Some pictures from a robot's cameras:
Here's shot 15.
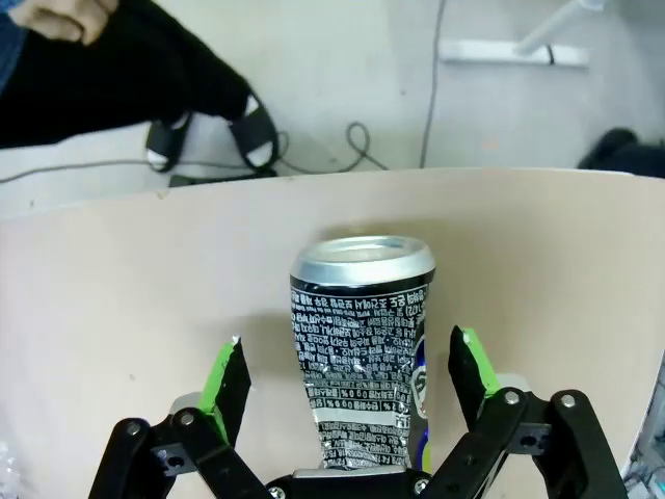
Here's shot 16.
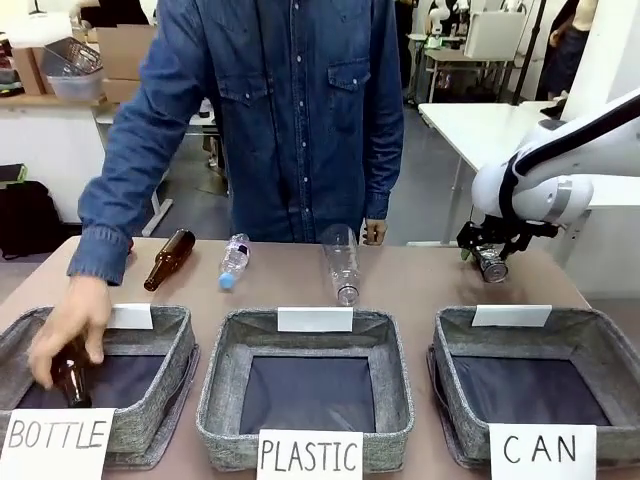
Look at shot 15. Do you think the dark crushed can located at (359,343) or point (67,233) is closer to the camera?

I'd say the dark crushed can located at (359,343).

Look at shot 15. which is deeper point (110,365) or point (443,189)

Point (110,365), it's more distant.

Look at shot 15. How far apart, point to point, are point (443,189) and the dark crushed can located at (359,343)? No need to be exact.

Somewhere around 8 centimeters.

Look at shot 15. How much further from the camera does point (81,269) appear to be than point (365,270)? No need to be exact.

Roughly 6 centimeters.

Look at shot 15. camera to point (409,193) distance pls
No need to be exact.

I'd estimate 15 centimeters.

